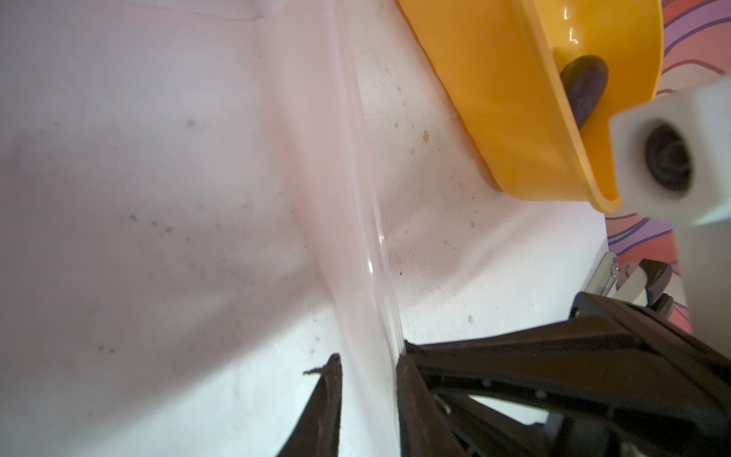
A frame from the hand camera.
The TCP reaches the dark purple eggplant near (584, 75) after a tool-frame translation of 20.3 centimetres to the right, 9.7 centimetres up and 20.8 centimetres forward.
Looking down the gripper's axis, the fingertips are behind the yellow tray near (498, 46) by 9.8 centimetres.
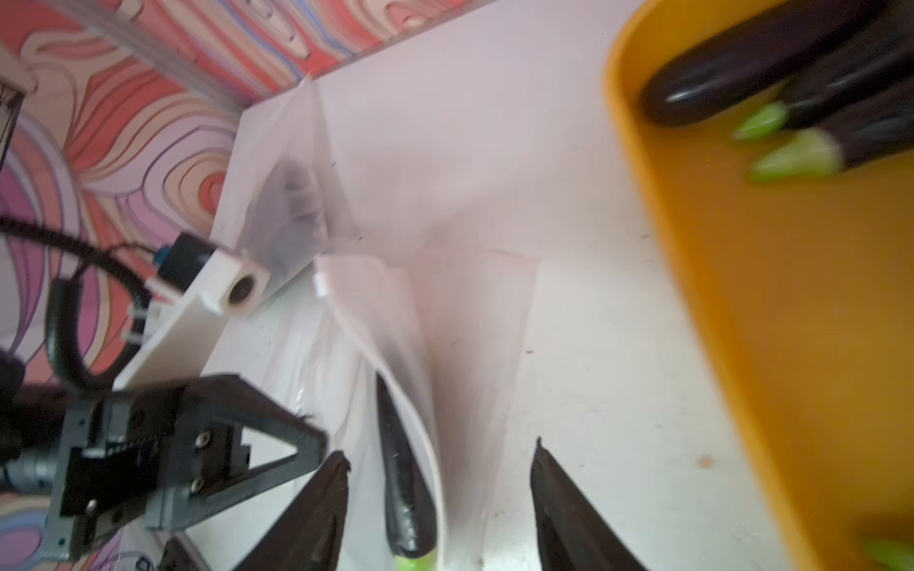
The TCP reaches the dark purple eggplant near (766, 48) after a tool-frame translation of 18.9 centimetres to the right, 12.0 centimetres up and 16.4 centimetres forward.
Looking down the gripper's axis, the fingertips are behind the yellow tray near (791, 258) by 11.1 centimetres.
